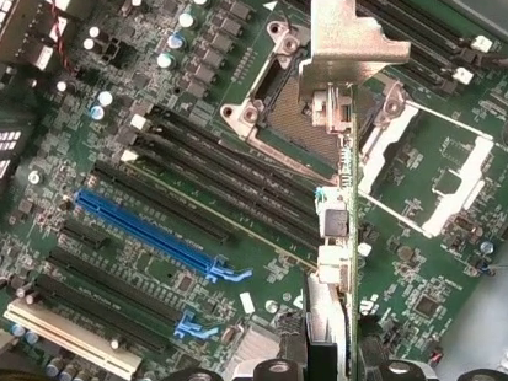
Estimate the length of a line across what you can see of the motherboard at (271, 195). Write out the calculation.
Actual size: about 28.9 cm
Endpoints: (51, 73), (464, 302)
Size in the image = sqrt((464 - 51)^2 + (302 - 73)^2) = 472 px
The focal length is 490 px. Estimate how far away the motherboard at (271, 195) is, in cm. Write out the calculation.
Distance from the camera = focal length * actual size / size in the image = 490 * 28.9 / 472 = 30.0 cm
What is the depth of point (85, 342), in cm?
29.5
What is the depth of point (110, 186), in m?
0.293
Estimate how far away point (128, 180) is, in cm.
29.0
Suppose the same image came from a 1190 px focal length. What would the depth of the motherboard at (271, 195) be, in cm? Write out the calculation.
Distance from the camera = focal length * actual size / size in the image = 1190 * 28.9 / 472 = 72.9 cm
